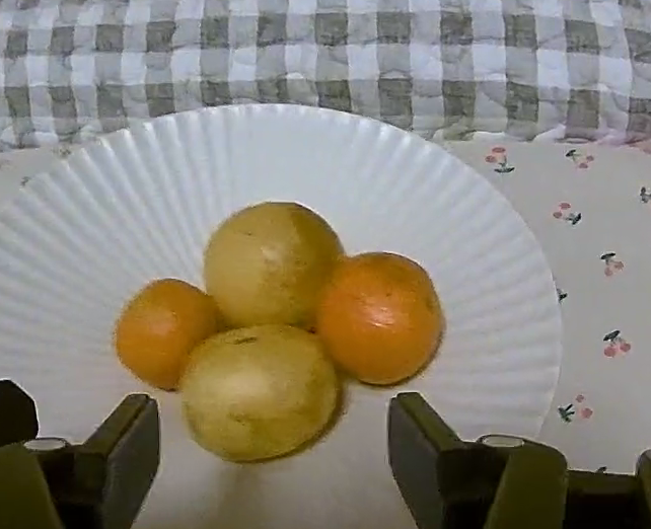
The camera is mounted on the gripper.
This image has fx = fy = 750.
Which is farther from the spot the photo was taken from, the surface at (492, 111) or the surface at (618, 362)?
The surface at (492, 111).
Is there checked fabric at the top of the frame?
Yes, there's grey and white checked fabric there.
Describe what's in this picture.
Two orange fruits and two yellowish potato-like items sit together on a white ridged plate, with gripper fingers at the bottom and checked fabric behind.
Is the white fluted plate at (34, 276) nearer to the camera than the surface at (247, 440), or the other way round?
The surface at (247, 440).
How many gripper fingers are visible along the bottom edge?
Two fingers
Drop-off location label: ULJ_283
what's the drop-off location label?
ULJ_283
